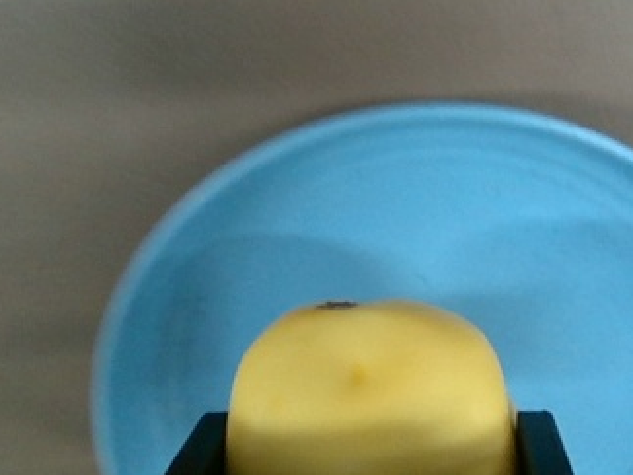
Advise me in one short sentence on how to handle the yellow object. Hold it gently but securely from both sides so that it isn't bruised or dropped.
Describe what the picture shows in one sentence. A smooth, rounded yellow object with a small dark spot near its top sits between two dark gripper fingers over a round blue plate on a brownish surface.
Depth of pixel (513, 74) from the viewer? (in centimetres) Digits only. 18.8
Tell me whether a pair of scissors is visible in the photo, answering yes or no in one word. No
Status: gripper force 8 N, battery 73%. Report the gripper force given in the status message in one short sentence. The gripper force is 8 N.
